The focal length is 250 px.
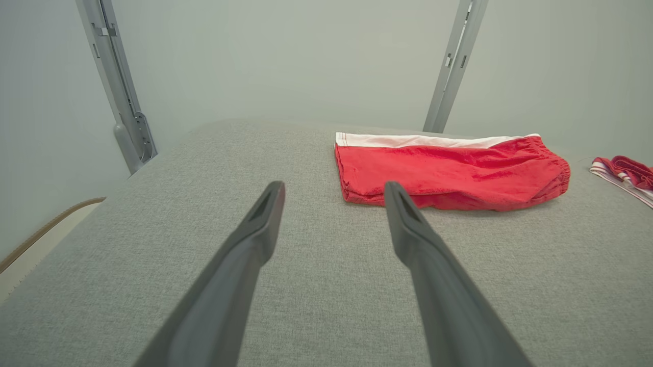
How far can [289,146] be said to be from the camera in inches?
16.51

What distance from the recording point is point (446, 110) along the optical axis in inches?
32.02

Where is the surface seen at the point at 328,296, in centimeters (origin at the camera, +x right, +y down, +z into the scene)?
(0.3, 10.6, 21.4)

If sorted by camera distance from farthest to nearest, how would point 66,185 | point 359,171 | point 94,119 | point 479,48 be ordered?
point 479,48
point 94,119
point 66,185
point 359,171

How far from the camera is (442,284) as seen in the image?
0.208ft

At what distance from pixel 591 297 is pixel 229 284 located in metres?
0.34

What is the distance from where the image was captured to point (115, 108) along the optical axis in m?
0.71

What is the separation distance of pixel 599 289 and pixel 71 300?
49.0 centimetres

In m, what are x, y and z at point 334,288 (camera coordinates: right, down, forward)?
(0.008, 0.101, 0.220)

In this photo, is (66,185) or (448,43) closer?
(66,185)

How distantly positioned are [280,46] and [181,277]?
68.8cm

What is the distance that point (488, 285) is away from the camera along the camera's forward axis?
9.05 inches

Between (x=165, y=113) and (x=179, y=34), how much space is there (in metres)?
0.27

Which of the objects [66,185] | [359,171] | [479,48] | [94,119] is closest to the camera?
[359,171]

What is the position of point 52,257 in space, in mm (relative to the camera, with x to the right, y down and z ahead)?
(-274, 83, 234)

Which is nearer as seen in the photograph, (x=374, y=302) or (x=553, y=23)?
(x=374, y=302)

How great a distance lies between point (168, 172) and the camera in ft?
1.15

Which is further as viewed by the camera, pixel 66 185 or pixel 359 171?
pixel 66 185

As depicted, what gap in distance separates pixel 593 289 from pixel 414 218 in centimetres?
29.6

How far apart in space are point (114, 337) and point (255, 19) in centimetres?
75.8

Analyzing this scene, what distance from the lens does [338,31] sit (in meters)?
0.70

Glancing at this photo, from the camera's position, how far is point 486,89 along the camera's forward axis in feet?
2.54

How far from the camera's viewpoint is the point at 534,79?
2.454 feet
